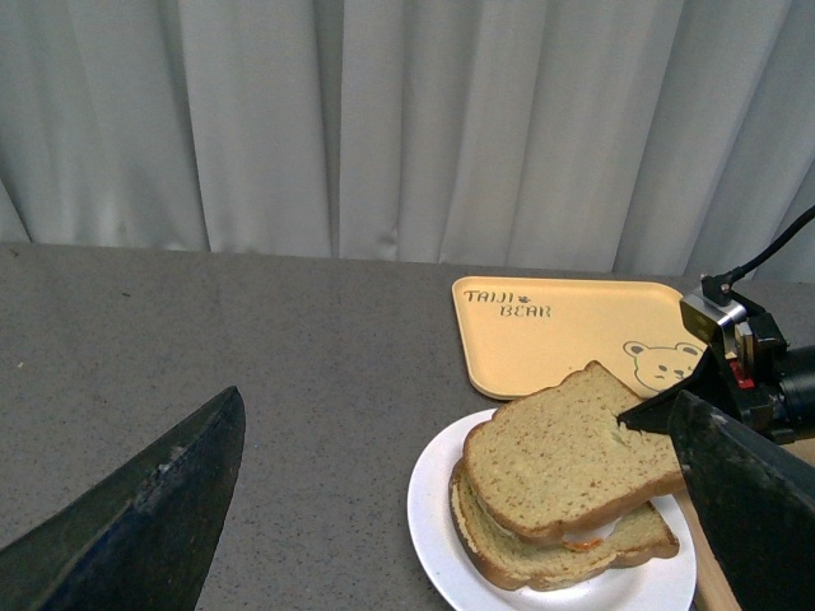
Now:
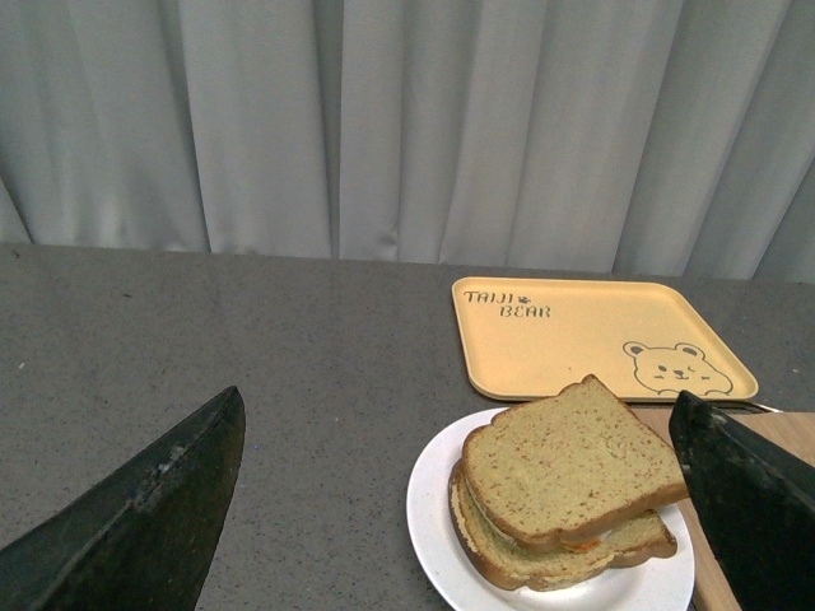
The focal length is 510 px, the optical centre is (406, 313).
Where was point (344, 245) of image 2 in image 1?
[344, 244]
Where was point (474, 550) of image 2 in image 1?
[474, 550]
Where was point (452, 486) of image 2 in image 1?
[453, 486]
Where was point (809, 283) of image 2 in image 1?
[809, 283]
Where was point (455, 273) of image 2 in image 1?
[455, 272]
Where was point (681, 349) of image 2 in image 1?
[682, 349]
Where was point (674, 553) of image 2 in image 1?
[676, 553]
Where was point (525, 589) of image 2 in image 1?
[526, 590]
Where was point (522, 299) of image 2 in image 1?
[523, 299]
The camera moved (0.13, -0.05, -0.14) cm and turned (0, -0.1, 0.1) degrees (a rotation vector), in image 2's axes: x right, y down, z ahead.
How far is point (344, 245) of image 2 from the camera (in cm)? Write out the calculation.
In image 1: (344, 244)
Lens distortion: small
Without the rotation = (344, 244) rotated by (0, 0.1, -0.1) degrees = (345, 244)
Shift in x = 345 − 344 = 1 px, too small to triangulate
Depth ≈ 72.1 cm
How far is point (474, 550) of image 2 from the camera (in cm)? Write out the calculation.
In image 1: (474, 550)
Lens distortion: small
Without the rotation = (474, 550) rotated by (0, 0.1, -0.1) degrees = (475, 550)
Shift in x = 475 − 474 = 1 px, too small to triangulate
Depth ≈ 34.2 cm
